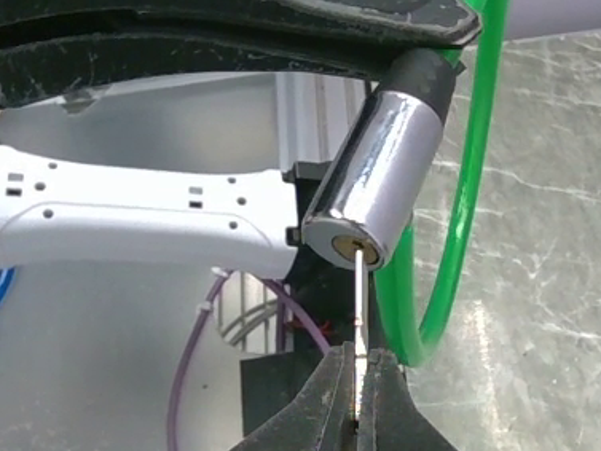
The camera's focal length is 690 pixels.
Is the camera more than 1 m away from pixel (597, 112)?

nope

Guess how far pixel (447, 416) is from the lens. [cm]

53.0 cm

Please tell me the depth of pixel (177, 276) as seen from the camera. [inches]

25.0 in

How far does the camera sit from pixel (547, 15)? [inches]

27.9 in

